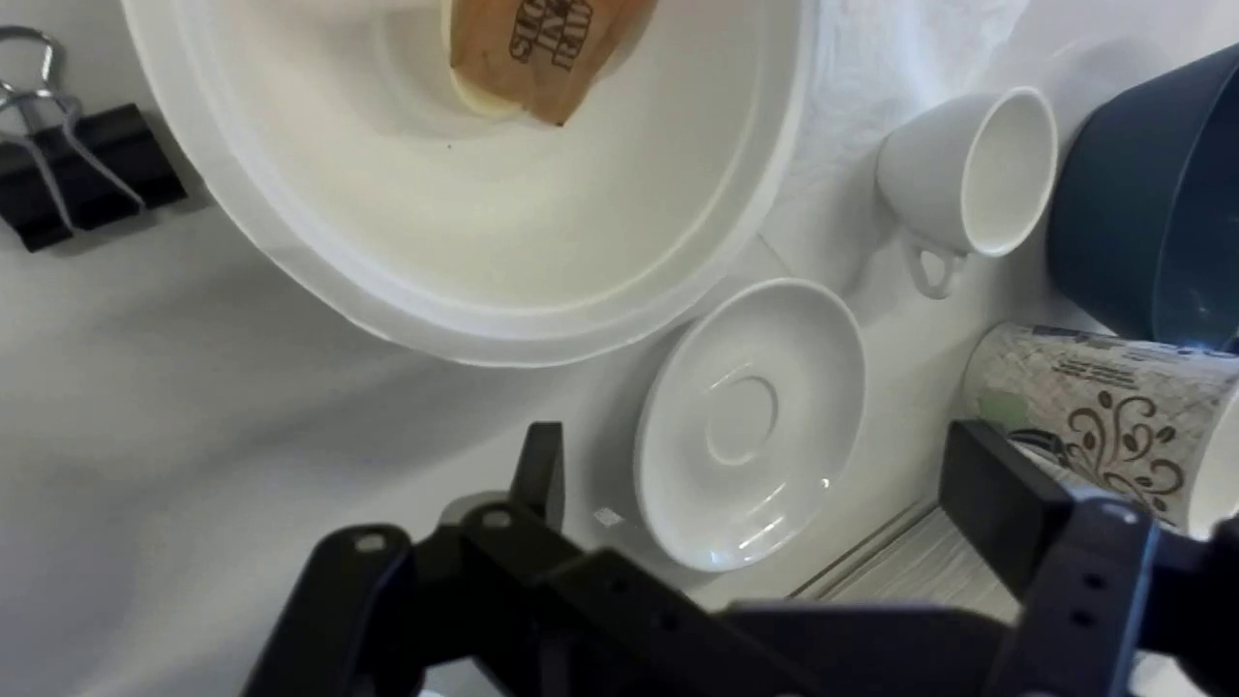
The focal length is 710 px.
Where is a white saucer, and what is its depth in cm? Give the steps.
Position in the image: (755, 408)
Opposite edges: (676, 561), (823, 287)
Size in the image = √((823 - 676)² + (561 - 287)²) = 311 px
Real size ≈ 11.8 cm
Depth = focal length × real size / size in the image = 710 × 11.8 / 311 = 26.9 cm
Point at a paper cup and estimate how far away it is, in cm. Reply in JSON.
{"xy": [1120, 405], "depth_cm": 32.3}
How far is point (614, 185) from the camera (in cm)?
21.8
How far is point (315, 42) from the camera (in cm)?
16.8
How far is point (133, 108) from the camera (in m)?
0.151
